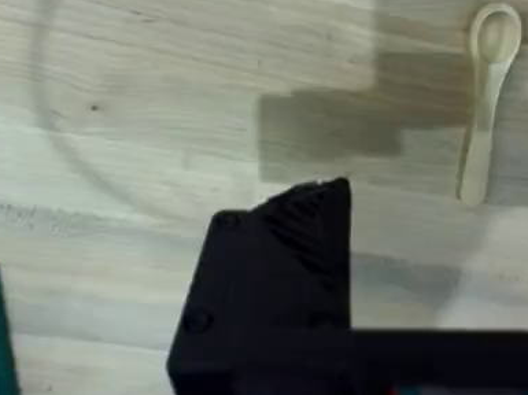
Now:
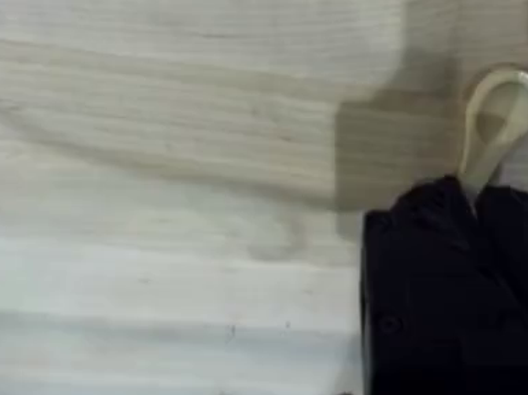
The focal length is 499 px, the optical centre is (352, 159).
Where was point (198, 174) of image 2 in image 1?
[277, 88]
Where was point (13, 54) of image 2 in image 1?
out of view
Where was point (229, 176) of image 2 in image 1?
[302, 91]
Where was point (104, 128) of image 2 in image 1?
[213, 42]
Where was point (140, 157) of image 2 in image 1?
[235, 69]
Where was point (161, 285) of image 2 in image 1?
[228, 194]
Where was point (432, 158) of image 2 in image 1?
[460, 85]
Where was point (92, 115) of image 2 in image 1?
[206, 31]
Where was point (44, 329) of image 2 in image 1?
[118, 236]
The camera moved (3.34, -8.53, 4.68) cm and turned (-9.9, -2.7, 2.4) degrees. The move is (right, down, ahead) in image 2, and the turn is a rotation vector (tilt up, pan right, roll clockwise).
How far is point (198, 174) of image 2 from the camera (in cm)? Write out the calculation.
Same point in image 1: (277, 88)
Lens distortion: small
With the camera's turn undone = (277, 88) rotated by (9.9, 2.7, -2.4) degrees = (294, 1)
Disparity in y = 1 − 174 = -173 px
Pixels from centre = 1 − 159 = -158 px
Depth = (focal length × move down − pixels from centre × move ahead) / disparity = (499 × (-8.53) − (-158) × 4.68) / (-173) = (-4256.47 − (-739.44)) / (-173) = -3517.03 / (-173) = 20.3 cm
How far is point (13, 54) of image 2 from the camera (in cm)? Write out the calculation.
Same point in image 1: out of view, so can't triangulate
Depth ≈ 17.5 cm
